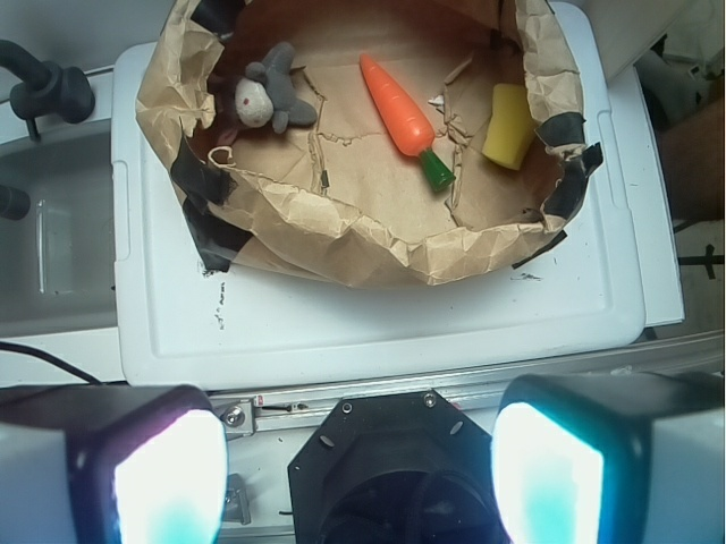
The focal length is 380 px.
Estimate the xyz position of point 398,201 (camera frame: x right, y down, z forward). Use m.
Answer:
(0.042, -0.060, 0.293)

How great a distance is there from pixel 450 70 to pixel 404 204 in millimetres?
120

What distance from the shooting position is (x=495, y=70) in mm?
293

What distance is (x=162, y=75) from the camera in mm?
197

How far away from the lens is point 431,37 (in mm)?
296

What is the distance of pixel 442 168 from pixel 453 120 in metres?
0.048

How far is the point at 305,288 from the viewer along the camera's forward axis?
29.7 centimetres

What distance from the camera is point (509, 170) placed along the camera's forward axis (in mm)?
288

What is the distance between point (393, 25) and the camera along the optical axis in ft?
0.958

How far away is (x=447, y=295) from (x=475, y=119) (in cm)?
14.3

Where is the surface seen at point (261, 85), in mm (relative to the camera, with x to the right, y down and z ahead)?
(-60, -138, 265)

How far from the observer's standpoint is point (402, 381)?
0.962ft

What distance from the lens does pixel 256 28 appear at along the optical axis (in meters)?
0.272

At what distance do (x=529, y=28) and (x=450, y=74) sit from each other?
98 millimetres

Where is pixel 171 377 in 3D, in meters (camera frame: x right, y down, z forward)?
(-0.139, 0.081, 0.295)

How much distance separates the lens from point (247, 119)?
268mm
